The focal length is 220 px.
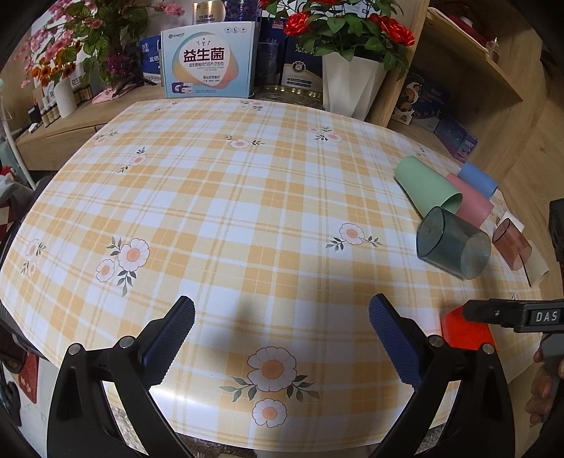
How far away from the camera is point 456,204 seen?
0.811ft

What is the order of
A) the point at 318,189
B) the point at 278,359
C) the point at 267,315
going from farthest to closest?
the point at 318,189 → the point at 267,315 → the point at 278,359

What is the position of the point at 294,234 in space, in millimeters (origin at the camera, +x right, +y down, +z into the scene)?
(14, 1, 228)

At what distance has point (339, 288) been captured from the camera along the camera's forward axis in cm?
19.8

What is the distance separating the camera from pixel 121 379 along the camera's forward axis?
0.141 feet

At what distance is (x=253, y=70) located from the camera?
48.1 centimetres

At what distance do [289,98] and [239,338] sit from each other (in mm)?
624

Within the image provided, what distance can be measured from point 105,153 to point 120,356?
1.307ft

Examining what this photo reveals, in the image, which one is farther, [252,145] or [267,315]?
[252,145]

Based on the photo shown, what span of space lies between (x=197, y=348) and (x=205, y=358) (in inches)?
0.41

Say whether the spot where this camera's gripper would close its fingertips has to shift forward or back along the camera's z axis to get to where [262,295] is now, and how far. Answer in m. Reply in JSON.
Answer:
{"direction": "forward", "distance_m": 0.054}

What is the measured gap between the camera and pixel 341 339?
16.8 cm

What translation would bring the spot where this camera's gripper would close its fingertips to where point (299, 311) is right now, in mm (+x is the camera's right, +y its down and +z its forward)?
(16, 33, 49)

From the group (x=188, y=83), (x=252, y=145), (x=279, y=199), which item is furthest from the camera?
(x=188, y=83)

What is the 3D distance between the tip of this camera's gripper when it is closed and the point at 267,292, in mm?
60

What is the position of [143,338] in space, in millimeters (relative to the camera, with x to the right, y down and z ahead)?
(-54, 41, 66)

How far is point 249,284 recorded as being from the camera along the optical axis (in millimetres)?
189

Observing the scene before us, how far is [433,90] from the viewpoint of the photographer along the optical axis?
0.52 m

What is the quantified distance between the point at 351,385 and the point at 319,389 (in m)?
0.03

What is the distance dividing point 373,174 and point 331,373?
0.959 ft

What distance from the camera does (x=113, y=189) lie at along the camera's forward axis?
23.4cm

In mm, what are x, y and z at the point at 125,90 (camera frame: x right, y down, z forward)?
(-636, -589, 567)

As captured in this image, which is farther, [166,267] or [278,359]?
[166,267]

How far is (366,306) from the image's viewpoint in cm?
18.9

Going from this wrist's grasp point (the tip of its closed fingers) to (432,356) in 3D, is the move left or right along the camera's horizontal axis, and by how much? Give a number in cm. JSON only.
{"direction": "right", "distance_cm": 5.6}

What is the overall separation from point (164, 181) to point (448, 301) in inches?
15.50
